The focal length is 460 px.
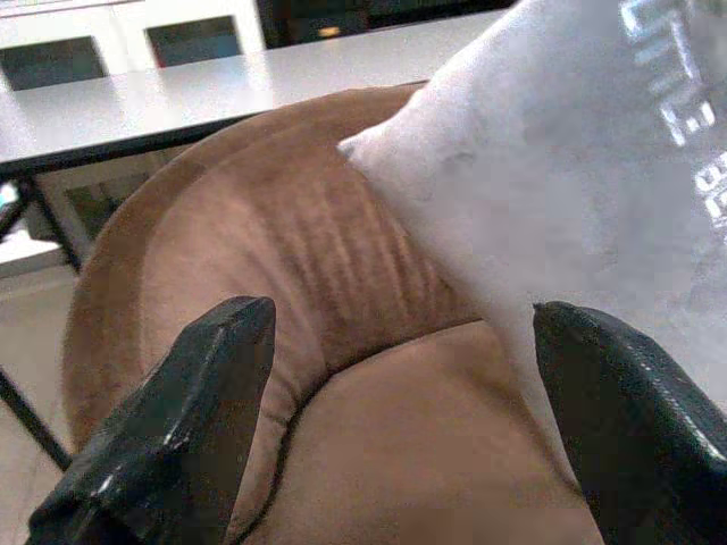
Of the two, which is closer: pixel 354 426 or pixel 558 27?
pixel 558 27

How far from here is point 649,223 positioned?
26.2cm

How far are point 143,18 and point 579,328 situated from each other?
1.383m

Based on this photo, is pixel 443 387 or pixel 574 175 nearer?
pixel 574 175

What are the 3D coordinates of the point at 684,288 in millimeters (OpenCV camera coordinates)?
(177, 9, 259)

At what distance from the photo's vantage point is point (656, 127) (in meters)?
0.249

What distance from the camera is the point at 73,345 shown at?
47.1 cm

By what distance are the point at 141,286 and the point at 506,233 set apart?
0.383 m

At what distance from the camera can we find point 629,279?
0.862ft

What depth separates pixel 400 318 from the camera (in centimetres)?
73.4

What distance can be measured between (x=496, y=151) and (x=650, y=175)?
0.087m

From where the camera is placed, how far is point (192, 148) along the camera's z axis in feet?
2.124

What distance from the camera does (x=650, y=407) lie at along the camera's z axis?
67 millimetres

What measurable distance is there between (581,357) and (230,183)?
0.587 m

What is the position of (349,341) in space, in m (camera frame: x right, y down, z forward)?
(-0.031, 0.105, 0.714)

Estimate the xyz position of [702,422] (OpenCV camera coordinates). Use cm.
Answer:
(4.5, 2.0, 6.2)

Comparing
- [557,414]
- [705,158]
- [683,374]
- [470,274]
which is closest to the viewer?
[683,374]

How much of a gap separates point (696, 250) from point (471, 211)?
131mm

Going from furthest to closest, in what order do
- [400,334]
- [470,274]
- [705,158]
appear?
[400,334] → [470,274] → [705,158]

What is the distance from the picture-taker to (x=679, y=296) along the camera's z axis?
10.18 inches

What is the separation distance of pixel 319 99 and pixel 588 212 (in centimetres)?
53.2

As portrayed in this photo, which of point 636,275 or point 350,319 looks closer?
point 636,275

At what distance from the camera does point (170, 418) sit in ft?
0.203
